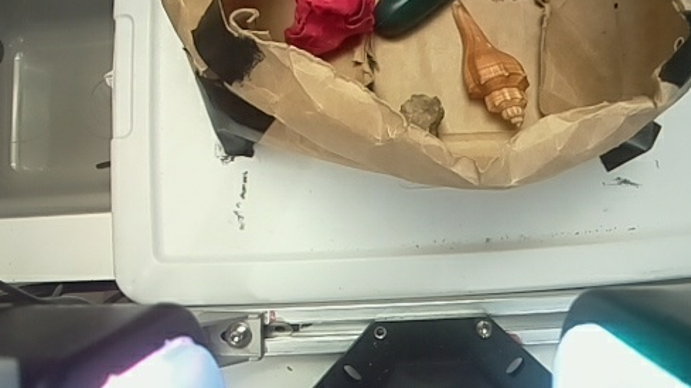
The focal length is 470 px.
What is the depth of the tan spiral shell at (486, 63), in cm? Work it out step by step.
Actual span ≈ 2.6 cm
Opposite edges: (466, 83), (500, 51)
Span in pixels = √((500 - 466)² + (83 - 51)²) = 47 px
Distance from the camera = focal length · actual span / span in pixels = 470 · 2.6 / 47 = 26.0 cm
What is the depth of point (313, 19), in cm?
26.1
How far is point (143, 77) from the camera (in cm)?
30.2
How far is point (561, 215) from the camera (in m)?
0.284
